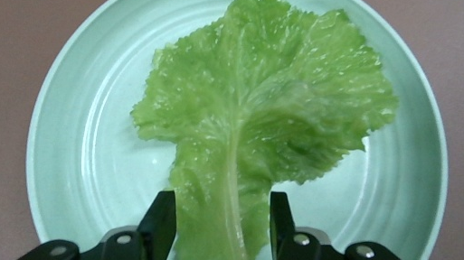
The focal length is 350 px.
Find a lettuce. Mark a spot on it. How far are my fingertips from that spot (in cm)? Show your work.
Where the fingertips would meet: at (221, 223), depth ≈ 16.4 cm
Lettuce: at (260, 125), depth ≈ 17.3 cm
Ahead = object depth - fingertip depth = 17.3 - 16.4 = 0.9 cm
Right of the fingertips ≈ 1.9 cm
Down from the fingertips ≈ -4.6 cm
Total distance = √(ahead² + right² + down²) = √(0.9² + 1.9² + (-4.6)²) = 5.1 cm
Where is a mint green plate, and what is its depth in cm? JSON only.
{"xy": [79, 143], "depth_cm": 17.2}
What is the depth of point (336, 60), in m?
0.186
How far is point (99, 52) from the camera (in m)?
0.186
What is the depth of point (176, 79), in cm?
19.1
